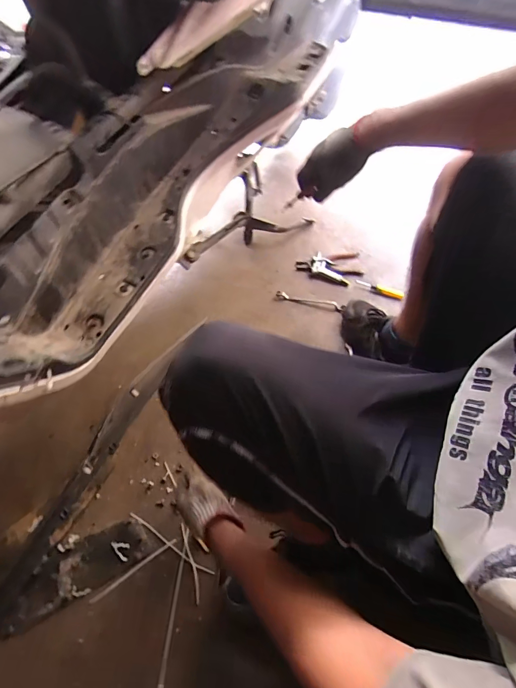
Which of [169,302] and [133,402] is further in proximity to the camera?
[169,302]

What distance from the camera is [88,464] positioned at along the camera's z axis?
2.268 feet

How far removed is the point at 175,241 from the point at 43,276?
0.231 meters

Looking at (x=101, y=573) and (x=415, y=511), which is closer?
(x=415, y=511)

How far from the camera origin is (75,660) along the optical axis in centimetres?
58.1

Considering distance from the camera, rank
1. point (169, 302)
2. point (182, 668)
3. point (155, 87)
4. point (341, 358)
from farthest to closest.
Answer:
point (169, 302) → point (155, 87) → point (182, 668) → point (341, 358)

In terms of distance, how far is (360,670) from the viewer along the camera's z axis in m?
0.316

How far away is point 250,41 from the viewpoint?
2.447 feet

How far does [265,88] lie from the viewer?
2.495 ft

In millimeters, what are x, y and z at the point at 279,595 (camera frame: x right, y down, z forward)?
(22, 264, 385)

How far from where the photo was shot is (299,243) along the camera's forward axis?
117.6 cm

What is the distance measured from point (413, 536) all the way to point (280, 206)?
1.173 m

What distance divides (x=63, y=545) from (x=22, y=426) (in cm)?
26.0

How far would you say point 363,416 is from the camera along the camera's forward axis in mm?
385

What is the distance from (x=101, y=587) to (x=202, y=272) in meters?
0.789

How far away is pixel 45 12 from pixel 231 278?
65.7cm

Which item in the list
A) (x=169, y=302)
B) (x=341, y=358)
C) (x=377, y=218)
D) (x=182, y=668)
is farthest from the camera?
(x=377, y=218)

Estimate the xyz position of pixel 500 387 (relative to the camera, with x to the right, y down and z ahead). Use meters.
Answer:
(0.219, 0.039, 0.331)

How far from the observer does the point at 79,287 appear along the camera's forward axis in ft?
2.098

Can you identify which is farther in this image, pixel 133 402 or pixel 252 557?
pixel 133 402

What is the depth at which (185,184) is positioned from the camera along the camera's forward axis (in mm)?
749

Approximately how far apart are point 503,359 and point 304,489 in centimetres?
22.1

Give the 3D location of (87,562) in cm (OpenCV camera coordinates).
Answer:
(-30.2, 38.7, 65.1)
